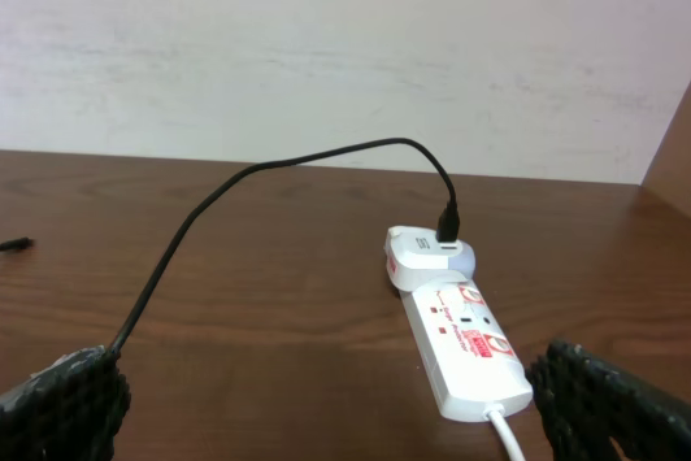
how far left-right is the charger @ x=482, y=388 relative to the hand
Use inches. Round it. Tell me briefly.
4 inches right.
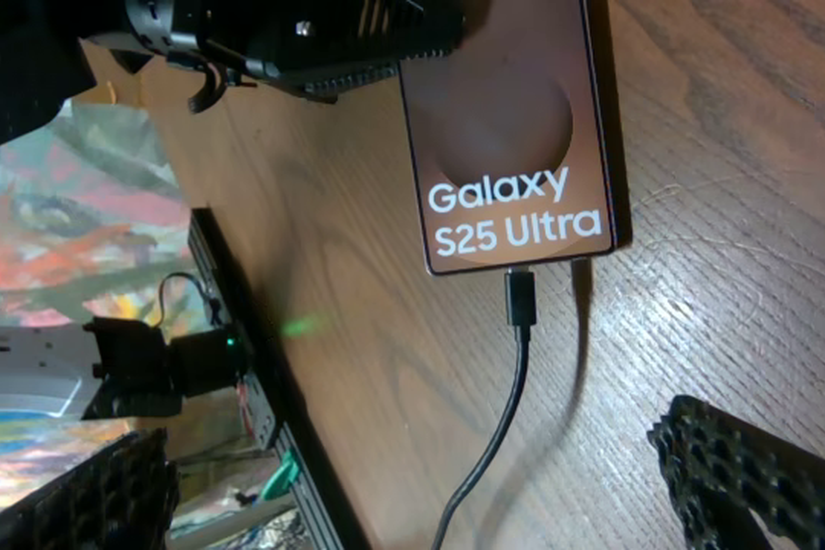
how far left-right is the phone @ x=512, y=104 relative to the hand
Use inches. Round it. Tell me briefly.
2 inches right.
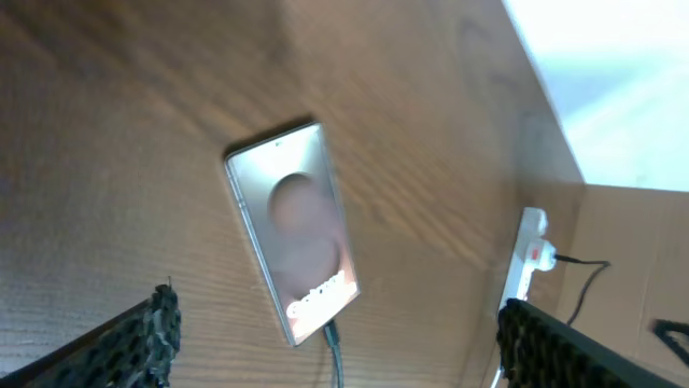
how far left-right is the phone @ x=278, y=168 relative to the hand
Use inches. Round it. Tell me briefly.
2 inches left.
